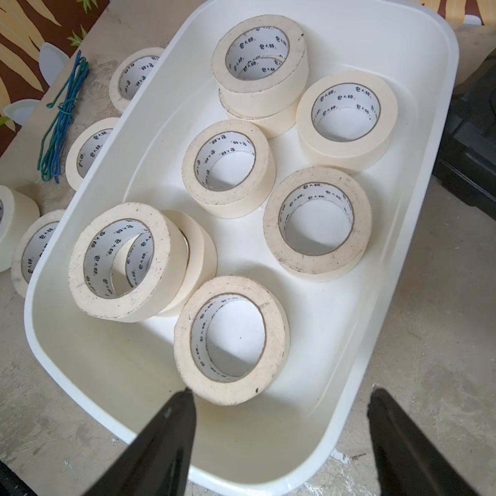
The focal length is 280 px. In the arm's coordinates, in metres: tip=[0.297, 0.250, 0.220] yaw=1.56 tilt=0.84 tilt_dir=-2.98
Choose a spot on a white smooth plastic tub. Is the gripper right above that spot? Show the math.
White smooth plastic tub: pixel (264, 443)
Spot straight below the gripper: (315, 376)
Gap right in the image ≈ -0.044 m
Gap up in the image ≈ -0.048 m
Image right, in the arm's axes = (cos(yaw), sin(yaw)) = (cos(1.56), sin(1.56)) = (0.011, 1.000)
Image up, in the arm's axes = (-sin(yaw), cos(yaw)) = (-1.000, 0.011)
Move = gap right * image right + gap up * image up = -0.044 * (0.011, 1.000) + (-0.048) * (-1.000, 0.011) = (0.048, -0.045) m
Goal = tip + move = (0.297, 0.250) + (0.048, -0.045) = (0.345, 0.205) m
Length of the move = sqrt(0.048^2 + (-0.045)^2) = 0.066 m
Lined up (within 0.02 m)? 0.066 >= 0.02, so no
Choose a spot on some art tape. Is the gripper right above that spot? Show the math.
Art tape: pixel (316, 183)
Spot straight below the gripper: (315, 376)
Gap right in the image ≈ 0.010 m
Gap up in the image ≈ 0.187 m
Image right, in the arm's axes = (cos(yaw), sin(yaw)) = (cos(1.56), sin(1.56)) = (0.011, 1.000)
Image up, in the arm's axes = (-sin(yaw), cos(yaw)) = (-1.000, 0.011)
Move = gap right * image right + gap up * image up = 0.010 * (0.011, 1.000) + 0.187 * (-1.000, 0.011) = (-0.187, 0.012) m
Goal = tip + move = (0.297, 0.250) + (-0.187, 0.012) = (0.110, 0.262) m
Length of the move = sqrt((-0.187)^2 + 0.012^2) = 0.187 m
Lined up (within 0.02 m)? 0.187 >= 0.02, so no
